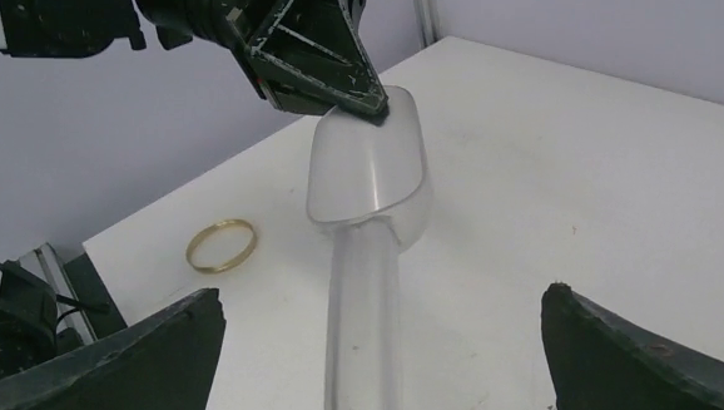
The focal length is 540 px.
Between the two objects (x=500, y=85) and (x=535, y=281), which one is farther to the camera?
(x=500, y=85)

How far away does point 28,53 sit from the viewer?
364mm

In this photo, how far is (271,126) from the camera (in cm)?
92.2

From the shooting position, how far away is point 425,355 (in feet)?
1.559

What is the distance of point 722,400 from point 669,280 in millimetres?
466

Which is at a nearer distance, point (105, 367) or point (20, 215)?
point (105, 367)

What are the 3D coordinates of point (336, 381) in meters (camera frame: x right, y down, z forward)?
(-0.009, 0.061, 0.185)

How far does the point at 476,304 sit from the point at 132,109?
22.00 inches

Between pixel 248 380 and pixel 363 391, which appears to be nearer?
pixel 363 391

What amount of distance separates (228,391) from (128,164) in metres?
0.442

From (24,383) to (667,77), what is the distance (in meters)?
0.782

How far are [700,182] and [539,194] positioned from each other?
0.550 feet

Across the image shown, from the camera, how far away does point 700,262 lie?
47.9cm

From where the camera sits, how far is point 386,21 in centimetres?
97.2

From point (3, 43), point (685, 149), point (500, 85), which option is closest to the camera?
point (3, 43)

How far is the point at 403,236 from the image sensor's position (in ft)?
0.820

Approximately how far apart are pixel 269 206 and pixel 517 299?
35.5cm

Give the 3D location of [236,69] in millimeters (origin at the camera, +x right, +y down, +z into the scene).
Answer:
(-191, -206, 847)

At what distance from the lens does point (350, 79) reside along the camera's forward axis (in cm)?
31.5

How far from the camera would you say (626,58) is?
72.7cm

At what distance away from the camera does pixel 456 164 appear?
68.8cm

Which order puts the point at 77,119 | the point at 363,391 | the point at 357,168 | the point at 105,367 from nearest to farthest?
the point at 105,367 < the point at 363,391 < the point at 357,168 < the point at 77,119

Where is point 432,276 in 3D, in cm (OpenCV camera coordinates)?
(7.3, 7.3, 54.7)
